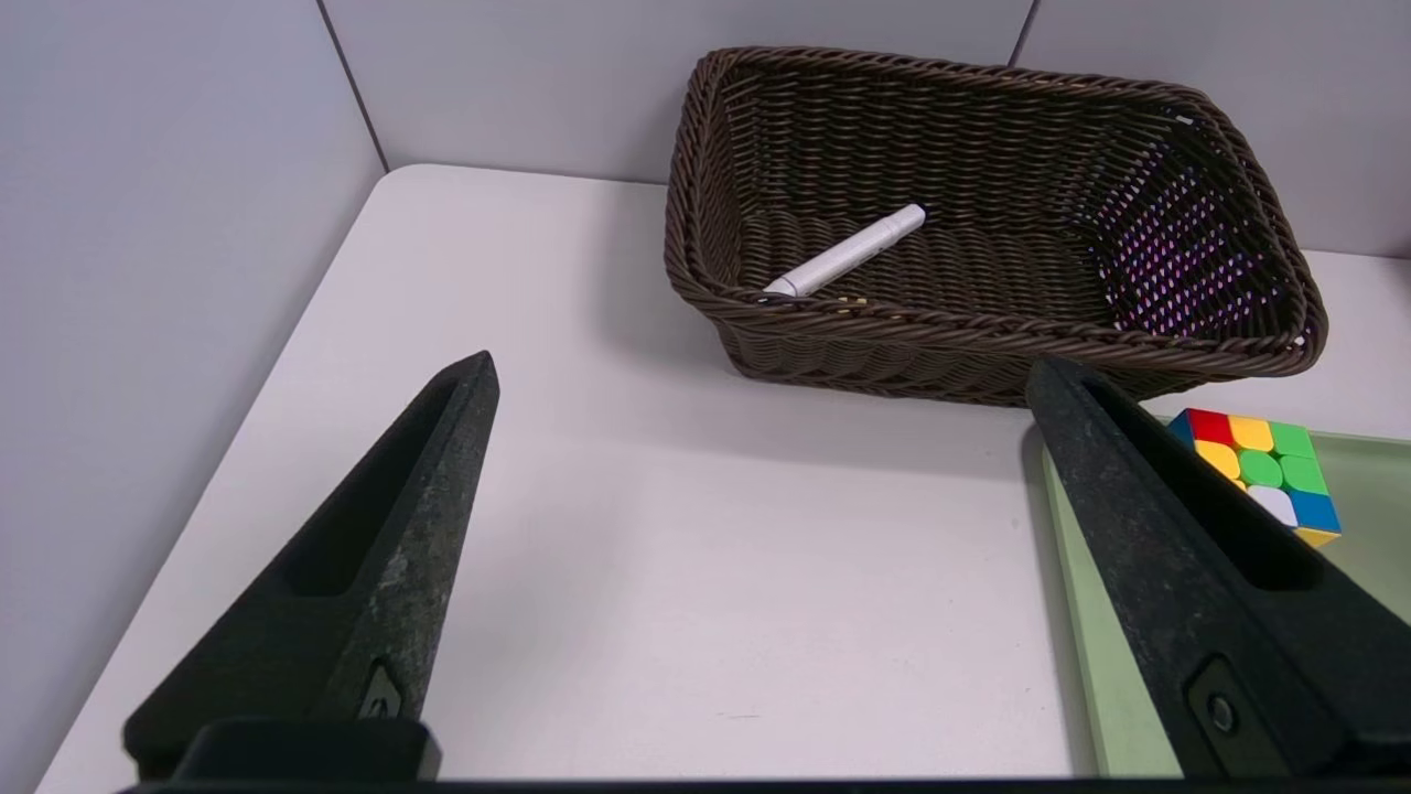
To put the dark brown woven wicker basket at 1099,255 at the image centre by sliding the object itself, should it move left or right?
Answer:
left
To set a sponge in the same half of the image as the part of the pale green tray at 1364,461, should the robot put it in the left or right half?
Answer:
right
